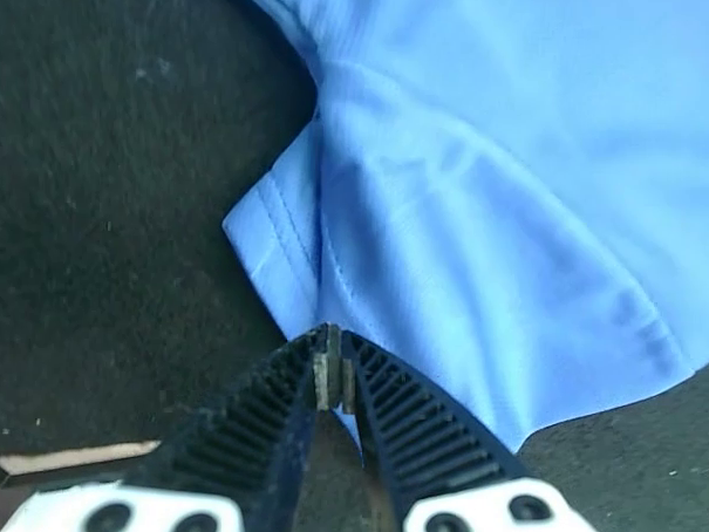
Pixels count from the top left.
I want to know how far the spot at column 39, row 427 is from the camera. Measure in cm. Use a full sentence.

The camera is separated from the spot at column 39, row 427 by 17.4 centimeters.

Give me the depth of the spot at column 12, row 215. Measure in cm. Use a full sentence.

Along the camera's viewing axis, the spot at column 12, row 215 is 15.1 centimeters out.

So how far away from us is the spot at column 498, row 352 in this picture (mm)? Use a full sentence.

Looking through the camera, the spot at column 498, row 352 is about 159 millimeters away.

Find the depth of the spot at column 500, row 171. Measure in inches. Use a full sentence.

Measured from the camera, the spot at column 500, row 171 is 5.6 inches away.

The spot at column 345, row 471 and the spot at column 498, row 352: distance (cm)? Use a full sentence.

The actual distance between the spot at column 345, row 471 and the spot at column 498, row 352 is close to 6.8 centimeters.

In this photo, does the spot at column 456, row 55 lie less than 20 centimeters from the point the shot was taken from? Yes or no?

yes

